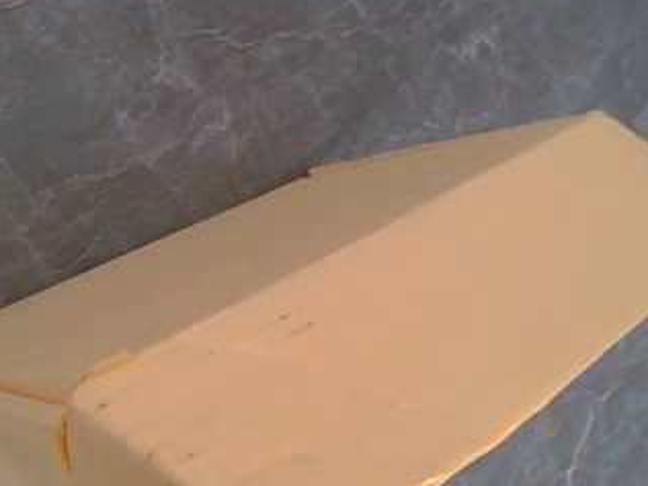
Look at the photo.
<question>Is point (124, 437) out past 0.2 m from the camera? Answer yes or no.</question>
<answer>no</answer>
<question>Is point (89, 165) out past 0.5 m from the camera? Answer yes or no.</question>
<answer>no</answer>
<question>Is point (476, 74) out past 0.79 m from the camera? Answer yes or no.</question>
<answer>no</answer>
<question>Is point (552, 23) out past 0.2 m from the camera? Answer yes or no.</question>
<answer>yes</answer>
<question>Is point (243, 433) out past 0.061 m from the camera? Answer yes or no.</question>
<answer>yes</answer>
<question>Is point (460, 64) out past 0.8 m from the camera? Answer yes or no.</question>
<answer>no</answer>
